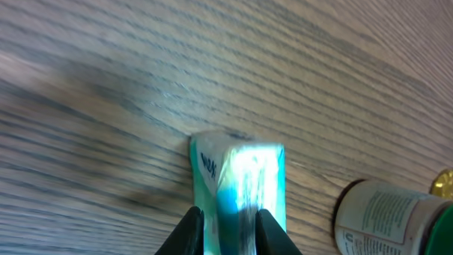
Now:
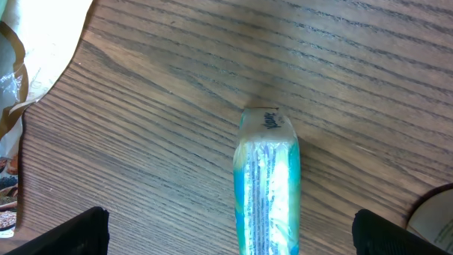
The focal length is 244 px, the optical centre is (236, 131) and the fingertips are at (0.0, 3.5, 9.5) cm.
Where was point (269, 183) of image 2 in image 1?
[259, 197]
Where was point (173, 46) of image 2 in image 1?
[103, 62]
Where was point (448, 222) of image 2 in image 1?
[365, 210]
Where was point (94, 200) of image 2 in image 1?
out of view
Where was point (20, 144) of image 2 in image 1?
out of view
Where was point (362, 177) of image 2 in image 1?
[298, 191]
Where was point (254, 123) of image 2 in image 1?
[223, 140]
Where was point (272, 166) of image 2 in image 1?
[262, 176]
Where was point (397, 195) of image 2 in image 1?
[323, 201]
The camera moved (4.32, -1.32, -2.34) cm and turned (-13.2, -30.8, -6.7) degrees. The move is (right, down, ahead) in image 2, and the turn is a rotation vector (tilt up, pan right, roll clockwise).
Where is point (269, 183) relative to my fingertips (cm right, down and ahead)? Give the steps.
Same point in image 1: (259, 197)
Lens distortion: small
Corrected for the turn = (259, 197) rotated by (13.2, 30.8, 6.7) degrees = (403, 157)
Shift in x = 403 - 269 = 134 px
Pixels from centre = 403 - 236 = 167 px
Depth = (focal length * move right - pixels from centre * move ahead) / shift = (244 * 4.32 - 167 * (-2.34)) / 134 = (1054.08 - (-390.78)) / 134 = 1444.86 / 134 = 10.8 cm
Right of the camera = (x - centre x) * depth / focal length = (269 - 236) * 10.8 / 244 = 1.5 cm
Down from the camera = (y - centre y) * depth / focal length = (183 - 131) * 10.8 / 244 = 2.3 cm
Offset = (right, down, depth) - fingertips = (1.5, 2.3, 10.8) - (0.0, 3.5, 9.5) = (1.5, -1.2, 1.3) cm
Between the fingers? no
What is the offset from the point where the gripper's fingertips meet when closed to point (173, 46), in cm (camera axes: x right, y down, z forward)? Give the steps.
Same point in image 1: (103, 62)
Lens distortion: small
Corrected for the turn = (103, 62) rotated by (13.2, 30.8, 6.7) degrees = (252, 0)
Shift in x = 252 - 173 = 79 px
Pixels from centre = 252 - 236 = 16 px
Depth = (focal length * move right - pixels from centre * move ahead) / shift = (244 * 4.32 - 16 * (-2.34)) / 79 = (1054.08 - (-37.44)) / 79 = 1091.52 / 79 = 13.8 cm
Right of the camera = (x - centre x) * depth / focal length = (173 - 236) * 13.8 / 244 = -3.6 cm
Down from the camera = (y - centre y) * depth / focal length = (46 - 131) * 13.8 / 244 = -4.8 cm
Offset = (right, down, depth) - fingertips = (-3.6, -4.8, 13.8) - (0.0, 3.5, 9.5) = (-3.6, -8.3, 4.3) cm
Between the fingers? no
